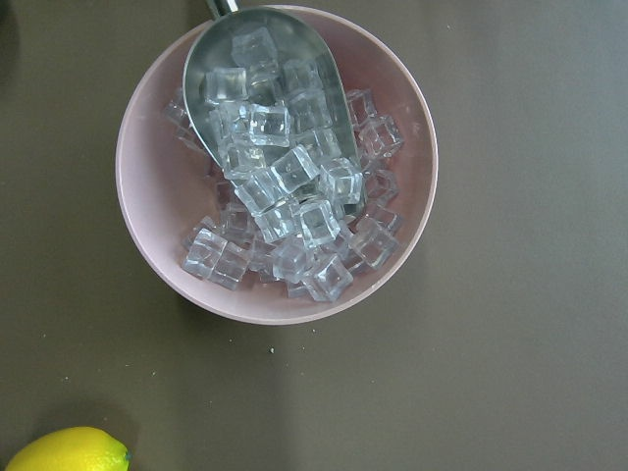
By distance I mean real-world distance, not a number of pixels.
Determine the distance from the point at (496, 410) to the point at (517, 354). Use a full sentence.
From the point at (496, 410) to the point at (517, 354) it is 4.7 cm.
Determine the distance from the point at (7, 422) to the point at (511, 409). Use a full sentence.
From the point at (7, 422) to the point at (511, 409) it is 41.0 cm.
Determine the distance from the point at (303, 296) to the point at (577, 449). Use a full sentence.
From the point at (303, 296) to the point at (577, 449) it is 25.1 cm.
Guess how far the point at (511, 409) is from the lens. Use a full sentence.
The z-distance from the camera to the point at (511, 409) is 35.8 cm.
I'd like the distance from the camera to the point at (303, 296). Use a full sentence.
Relative to the camera, the point at (303, 296) sits at a depth of 31.3 cm.
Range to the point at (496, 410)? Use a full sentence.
From the viewpoint of this photo, the point at (496, 410) is 35.8 cm away.
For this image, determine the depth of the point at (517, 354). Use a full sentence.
The point at (517, 354) is at a depth of 36.0 cm.
